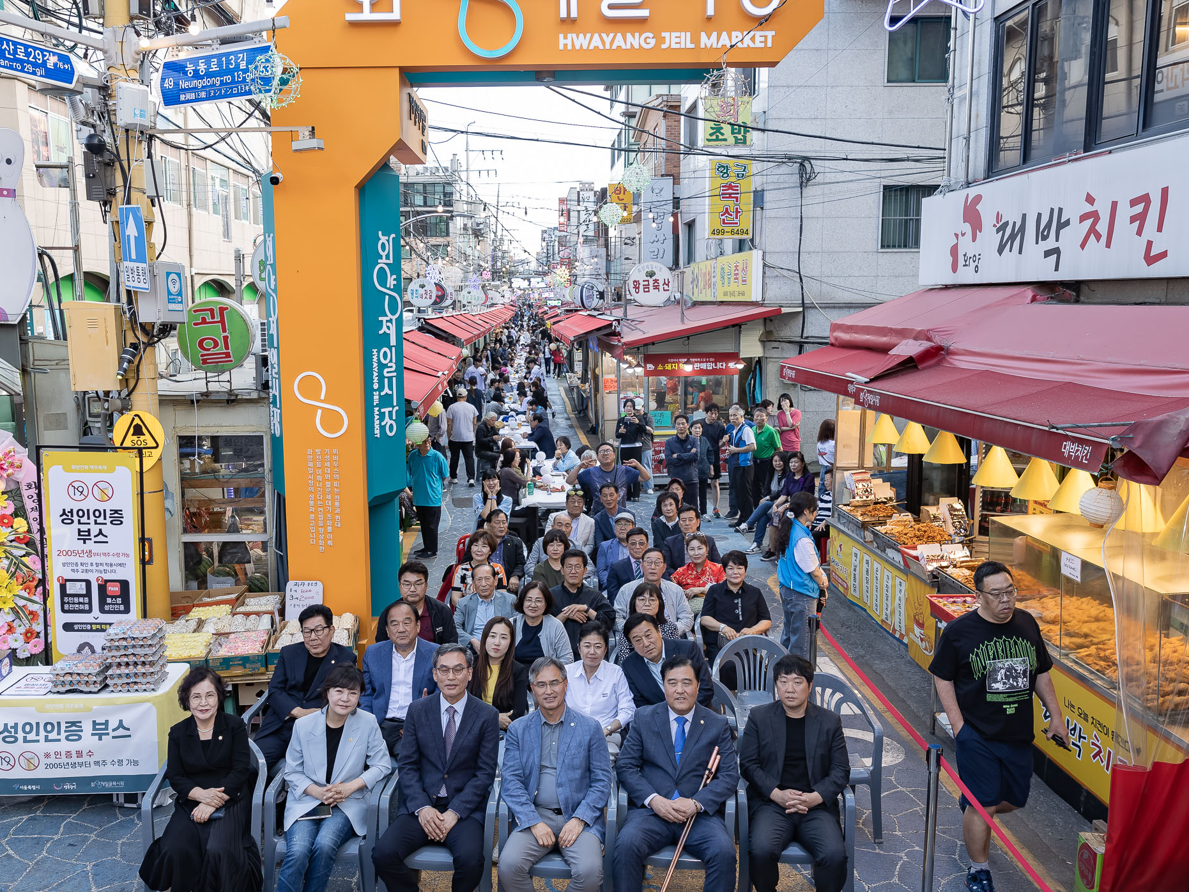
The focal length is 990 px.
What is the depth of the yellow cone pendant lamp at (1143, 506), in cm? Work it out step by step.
Endpoints: (1139, 483), (1139, 532)
Real size ≈ 26.5 cm
Size in pixels = 532 − 483 = 49 px
Depth = focal length × real size ÷ size in pixels = 990 × 26.5 ÷ 49 = 535.4 cm
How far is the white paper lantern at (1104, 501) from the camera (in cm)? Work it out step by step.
Endpoints: (1089, 489), (1113, 523)
Real size ≈ 23.0 cm
Size in pixels = √((1113 − 1089)² + (523 − 489)²) = 42 px
Depth = focal length × real size ÷ size in pixels = 990 × 23.0 ÷ 42 = 542.1 cm
